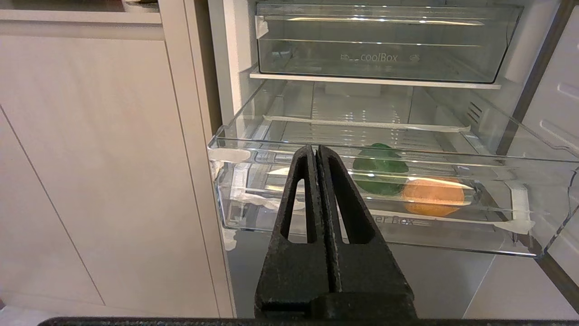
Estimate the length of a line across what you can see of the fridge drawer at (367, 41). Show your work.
True span ≈ 43.1 cm
Edges: (257, 39), (508, 44)
Span in the image = √((508 − 257)² + (44 − 39)²) = 251 px
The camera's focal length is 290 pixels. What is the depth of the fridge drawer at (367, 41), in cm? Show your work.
Depth = focal length × true span / span in the image = 290 × 43.1 / 251 = 49.8 cm
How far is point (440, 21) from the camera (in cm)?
48.2
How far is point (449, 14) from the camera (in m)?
0.476
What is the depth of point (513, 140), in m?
0.481
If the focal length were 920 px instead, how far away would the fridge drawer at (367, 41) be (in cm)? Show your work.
Depth = focal length × true span / span in the image = 920 × 43.1 / 251 = 158.0 cm
